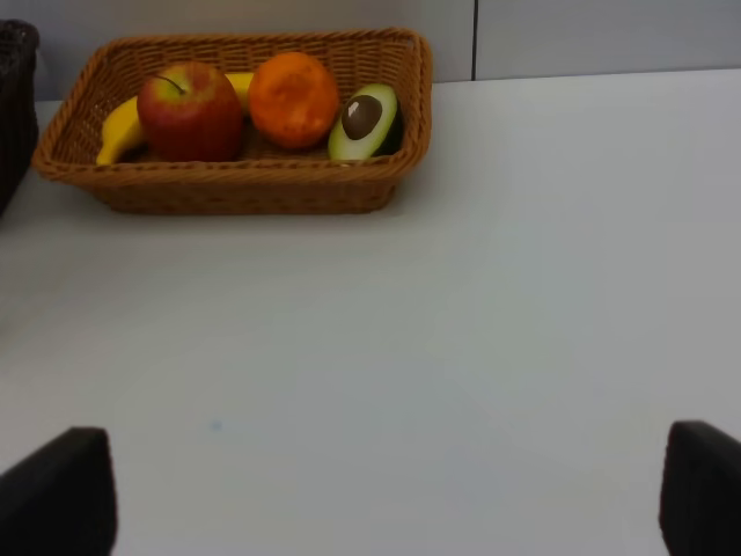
### Length of the light basket?
0.293 m.

### How far away from the viewer does the banana sit?
0.557 m.

### Measure the straight-line distance from the banana at (117, 130) to the light basket at (244, 189).
0.126 m.

